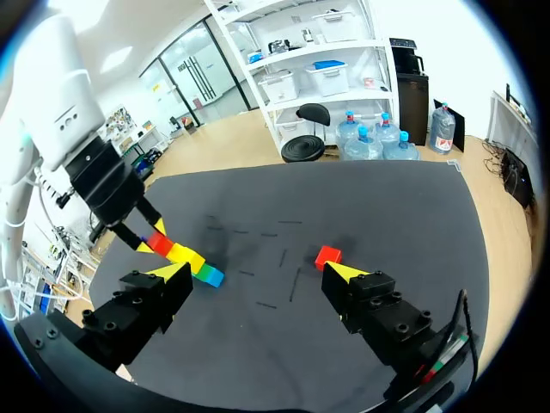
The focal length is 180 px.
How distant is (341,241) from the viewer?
0.278m

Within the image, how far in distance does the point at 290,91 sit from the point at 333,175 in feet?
3.900

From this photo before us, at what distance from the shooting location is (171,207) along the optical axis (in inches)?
21.96

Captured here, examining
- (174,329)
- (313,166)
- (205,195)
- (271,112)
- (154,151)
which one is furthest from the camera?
(154,151)

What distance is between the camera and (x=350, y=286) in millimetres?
72

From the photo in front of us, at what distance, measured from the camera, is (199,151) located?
2.786 metres

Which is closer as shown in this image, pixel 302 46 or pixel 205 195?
pixel 205 195

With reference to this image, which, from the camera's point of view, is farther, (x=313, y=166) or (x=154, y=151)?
(x=154, y=151)

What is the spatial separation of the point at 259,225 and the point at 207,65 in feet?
11.905

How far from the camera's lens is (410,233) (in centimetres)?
22.7

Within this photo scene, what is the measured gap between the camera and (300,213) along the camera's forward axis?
35.1 cm

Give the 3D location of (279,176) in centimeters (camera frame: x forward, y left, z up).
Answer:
(44.9, -4.1, 5.9)

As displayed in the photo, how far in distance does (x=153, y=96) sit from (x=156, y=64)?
90.4 cm

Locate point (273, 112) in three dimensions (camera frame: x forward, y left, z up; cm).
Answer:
(161.8, -10.3, 85.5)

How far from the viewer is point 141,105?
325.5cm

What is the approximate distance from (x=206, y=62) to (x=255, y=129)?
1.835m

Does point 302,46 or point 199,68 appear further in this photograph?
point 199,68

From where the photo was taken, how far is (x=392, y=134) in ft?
2.910

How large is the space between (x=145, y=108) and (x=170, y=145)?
1242 mm

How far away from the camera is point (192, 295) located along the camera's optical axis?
308 mm

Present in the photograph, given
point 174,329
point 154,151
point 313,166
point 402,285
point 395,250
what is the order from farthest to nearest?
point 154,151
point 313,166
point 174,329
point 395,250
point 402,285

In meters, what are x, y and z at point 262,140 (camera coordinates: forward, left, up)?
(2.233, 0.007, 0.761)

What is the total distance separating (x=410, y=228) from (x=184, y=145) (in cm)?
386.6
